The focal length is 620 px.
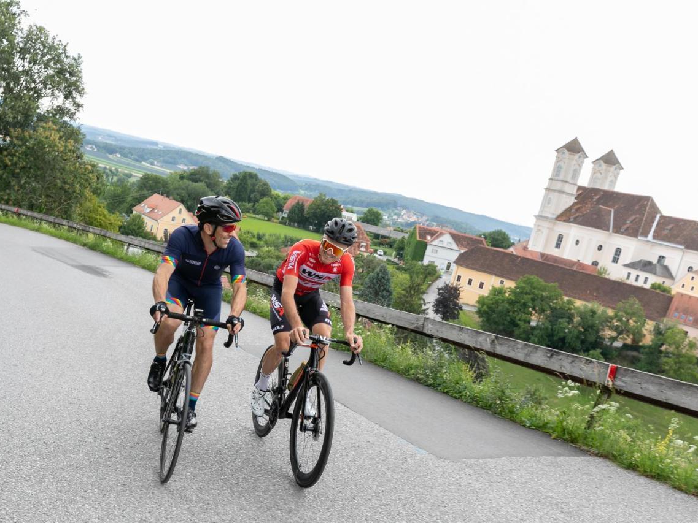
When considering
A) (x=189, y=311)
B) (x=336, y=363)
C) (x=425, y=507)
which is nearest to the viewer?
(x=425, y=507)

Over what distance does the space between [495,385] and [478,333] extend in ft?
2.86

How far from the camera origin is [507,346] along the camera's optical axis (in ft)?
24.3

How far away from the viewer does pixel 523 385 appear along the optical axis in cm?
776

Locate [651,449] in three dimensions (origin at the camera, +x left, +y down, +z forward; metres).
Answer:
(-2.76, 1.72, 5.59)

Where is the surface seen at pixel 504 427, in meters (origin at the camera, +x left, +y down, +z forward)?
(-1.61, 1.71, 6.32)

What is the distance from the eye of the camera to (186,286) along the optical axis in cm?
485

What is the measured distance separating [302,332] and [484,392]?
143 inches

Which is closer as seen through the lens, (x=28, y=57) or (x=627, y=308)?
(x=28, y=57)

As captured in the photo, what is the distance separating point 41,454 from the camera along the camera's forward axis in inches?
162

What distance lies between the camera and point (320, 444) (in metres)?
4.07

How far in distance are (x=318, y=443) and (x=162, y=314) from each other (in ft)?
4.45

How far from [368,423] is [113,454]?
2.38 meters

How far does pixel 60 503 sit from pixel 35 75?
4024 cm

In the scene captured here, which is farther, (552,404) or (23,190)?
(23,190)

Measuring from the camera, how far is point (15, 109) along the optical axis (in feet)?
118

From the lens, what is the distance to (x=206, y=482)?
4022mm

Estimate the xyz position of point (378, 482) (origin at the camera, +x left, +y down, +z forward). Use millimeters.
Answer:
(-211, 1582, 4400)

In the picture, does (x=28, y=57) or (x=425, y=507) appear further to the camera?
(x=28, y=57)

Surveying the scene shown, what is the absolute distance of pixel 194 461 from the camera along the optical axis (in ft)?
14.2

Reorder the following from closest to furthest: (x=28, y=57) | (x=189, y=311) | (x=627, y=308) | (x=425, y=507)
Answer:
(x=425, y=507), (x=189, y=311), (x=28, y=57), (x=627, y=308)

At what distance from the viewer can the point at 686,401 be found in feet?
18.5

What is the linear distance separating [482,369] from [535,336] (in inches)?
2737
